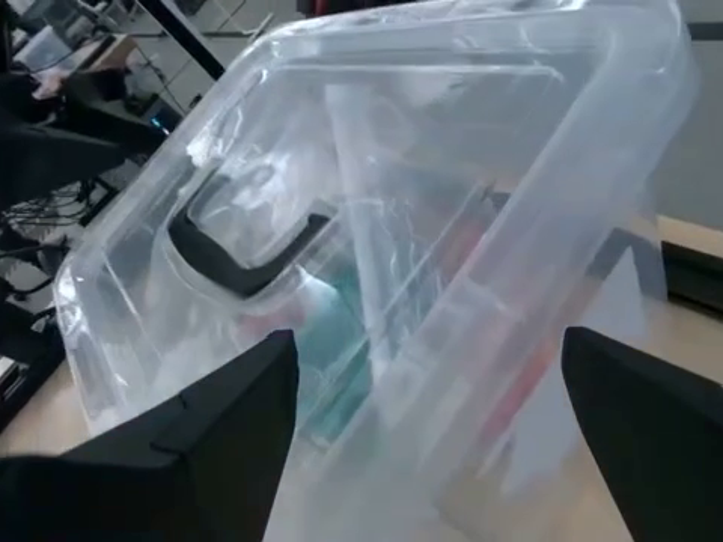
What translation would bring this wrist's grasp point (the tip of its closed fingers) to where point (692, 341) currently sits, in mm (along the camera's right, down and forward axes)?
(133, 14, 103)

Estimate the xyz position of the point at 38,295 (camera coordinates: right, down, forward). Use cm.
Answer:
(-39.1, 3.0, 61.4)

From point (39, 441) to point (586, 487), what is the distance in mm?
551

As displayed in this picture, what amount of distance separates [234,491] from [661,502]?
6.4 cm

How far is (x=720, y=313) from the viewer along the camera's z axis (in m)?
0.209

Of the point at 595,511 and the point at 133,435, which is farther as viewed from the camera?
the point at 595,511

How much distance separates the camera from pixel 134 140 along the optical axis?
12.83 inches

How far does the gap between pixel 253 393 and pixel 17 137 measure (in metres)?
0.284

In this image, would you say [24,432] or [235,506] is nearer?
[235,506]

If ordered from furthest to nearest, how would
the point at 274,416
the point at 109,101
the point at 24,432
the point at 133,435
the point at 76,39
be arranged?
the point at 76,39, the point at 24,432, the point at 109,101, the point at 274,416, the point at 133,435

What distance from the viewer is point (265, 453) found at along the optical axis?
0.081 meters

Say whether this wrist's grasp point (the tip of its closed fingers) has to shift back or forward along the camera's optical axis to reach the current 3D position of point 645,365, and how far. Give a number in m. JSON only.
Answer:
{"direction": "back", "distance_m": 0.028}

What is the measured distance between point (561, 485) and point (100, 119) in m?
0.348

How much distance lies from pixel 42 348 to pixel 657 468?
67.7 centimetres

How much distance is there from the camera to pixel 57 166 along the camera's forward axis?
28.5 centimetres

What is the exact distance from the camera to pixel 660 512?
0.237 ft

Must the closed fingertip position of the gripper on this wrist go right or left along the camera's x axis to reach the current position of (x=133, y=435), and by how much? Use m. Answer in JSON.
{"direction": "left", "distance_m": 0.046}

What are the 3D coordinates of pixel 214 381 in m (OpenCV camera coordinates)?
(-0.023, 0.017, 0.078)

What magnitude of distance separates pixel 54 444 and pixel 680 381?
1.925 feet

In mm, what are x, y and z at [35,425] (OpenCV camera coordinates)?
(-359, 171, 559)

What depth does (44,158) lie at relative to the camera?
28.4 centimetres

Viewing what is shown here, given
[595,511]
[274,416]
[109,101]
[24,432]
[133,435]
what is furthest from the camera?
[24,432]

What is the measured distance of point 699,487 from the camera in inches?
2.51

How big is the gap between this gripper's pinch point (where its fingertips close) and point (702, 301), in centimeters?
17.4

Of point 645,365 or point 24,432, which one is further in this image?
point 24,432

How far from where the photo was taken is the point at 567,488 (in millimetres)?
211

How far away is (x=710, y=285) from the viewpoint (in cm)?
21.3
